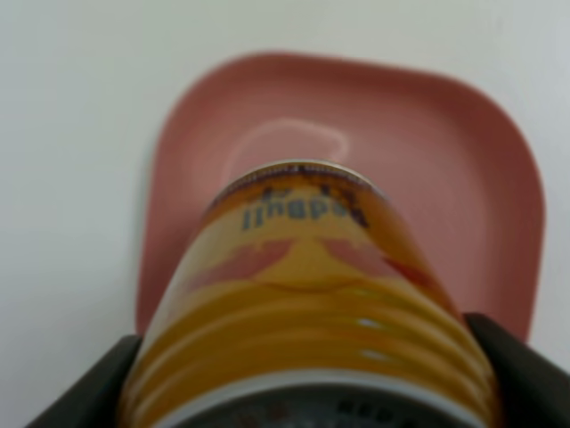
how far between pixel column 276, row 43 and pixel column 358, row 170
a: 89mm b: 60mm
b
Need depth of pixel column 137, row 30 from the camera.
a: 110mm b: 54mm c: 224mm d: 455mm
c
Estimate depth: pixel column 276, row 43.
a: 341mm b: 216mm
b
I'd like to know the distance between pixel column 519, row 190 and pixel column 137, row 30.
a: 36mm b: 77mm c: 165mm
c
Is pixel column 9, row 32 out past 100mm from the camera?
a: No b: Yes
b
